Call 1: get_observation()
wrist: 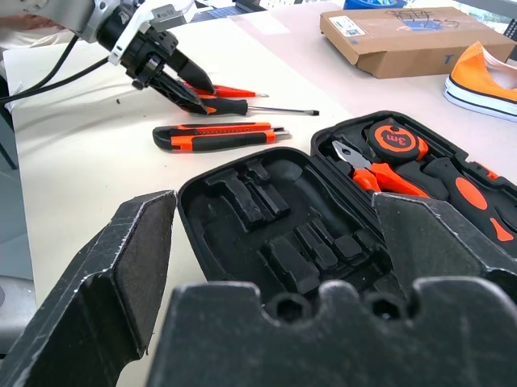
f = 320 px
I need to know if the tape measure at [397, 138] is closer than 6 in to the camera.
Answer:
No
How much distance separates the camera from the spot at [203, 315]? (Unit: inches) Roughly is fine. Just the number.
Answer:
2
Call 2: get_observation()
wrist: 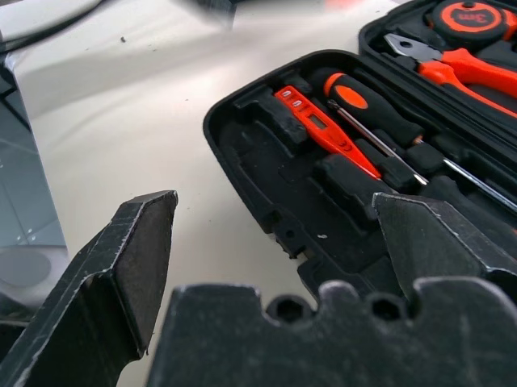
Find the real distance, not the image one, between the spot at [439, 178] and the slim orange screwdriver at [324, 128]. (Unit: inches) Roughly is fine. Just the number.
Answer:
3
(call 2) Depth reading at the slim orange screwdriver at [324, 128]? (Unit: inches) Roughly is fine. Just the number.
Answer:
9
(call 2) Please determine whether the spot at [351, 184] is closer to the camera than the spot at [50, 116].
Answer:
Yes
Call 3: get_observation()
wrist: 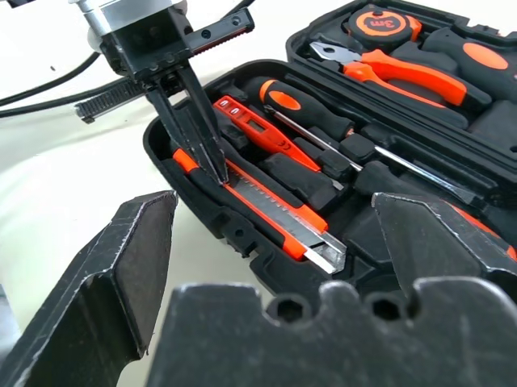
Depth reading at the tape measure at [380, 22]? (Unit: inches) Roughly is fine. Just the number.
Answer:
12
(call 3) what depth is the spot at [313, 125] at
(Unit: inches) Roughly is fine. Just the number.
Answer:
9
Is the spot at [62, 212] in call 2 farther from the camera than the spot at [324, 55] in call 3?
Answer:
No
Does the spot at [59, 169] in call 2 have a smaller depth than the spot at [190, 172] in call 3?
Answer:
No
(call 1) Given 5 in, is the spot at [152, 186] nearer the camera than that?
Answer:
No
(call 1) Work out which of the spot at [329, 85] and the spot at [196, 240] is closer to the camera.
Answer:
spot at [196, 240]
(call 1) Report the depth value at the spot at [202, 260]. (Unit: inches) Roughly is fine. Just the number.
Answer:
9
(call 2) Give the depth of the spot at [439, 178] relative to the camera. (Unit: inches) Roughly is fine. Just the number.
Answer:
7
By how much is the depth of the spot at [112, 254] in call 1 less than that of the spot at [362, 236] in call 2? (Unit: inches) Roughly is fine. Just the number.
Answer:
5
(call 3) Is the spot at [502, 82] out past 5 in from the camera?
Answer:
Yes
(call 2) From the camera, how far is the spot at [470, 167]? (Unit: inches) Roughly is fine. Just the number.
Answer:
8
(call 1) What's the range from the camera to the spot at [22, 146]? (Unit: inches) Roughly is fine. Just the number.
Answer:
14
